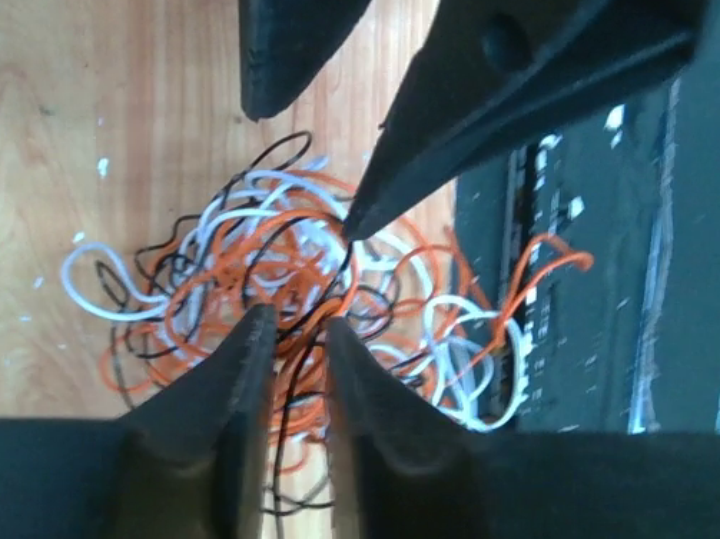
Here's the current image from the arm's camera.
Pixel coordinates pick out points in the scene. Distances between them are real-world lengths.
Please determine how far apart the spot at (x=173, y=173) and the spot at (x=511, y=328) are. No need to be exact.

About 16 cm.

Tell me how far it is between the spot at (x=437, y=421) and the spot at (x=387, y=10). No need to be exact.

Close to 19 cm.

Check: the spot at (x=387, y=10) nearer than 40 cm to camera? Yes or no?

yes

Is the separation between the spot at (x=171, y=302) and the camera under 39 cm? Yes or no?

yes

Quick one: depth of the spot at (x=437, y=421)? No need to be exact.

Roughly 9 cm from the viewpoint.

